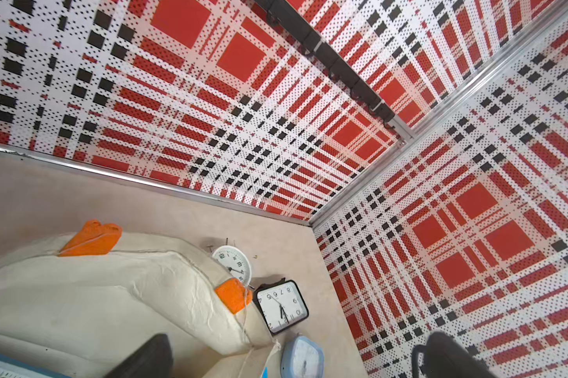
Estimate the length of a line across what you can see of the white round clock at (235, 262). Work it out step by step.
Physical size ≈ 9.5 cm
Opposite edges: (219, 247), (251, 277)
Size in pixels = √((251 − 219)² + (277 − 247)²) = 44 px
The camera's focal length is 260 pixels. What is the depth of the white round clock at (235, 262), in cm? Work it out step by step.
Distance = focal length × physical size / size in pixels = 260 × 9.5 / 44 = 56.1 cm
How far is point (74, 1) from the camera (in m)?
0.366
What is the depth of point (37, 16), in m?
0.366
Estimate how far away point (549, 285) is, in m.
0.563
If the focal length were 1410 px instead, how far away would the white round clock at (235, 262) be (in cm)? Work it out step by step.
Distance = focal length × physical size / size in pixels = 1410 × 9.5 / 44 = 304.4 cm
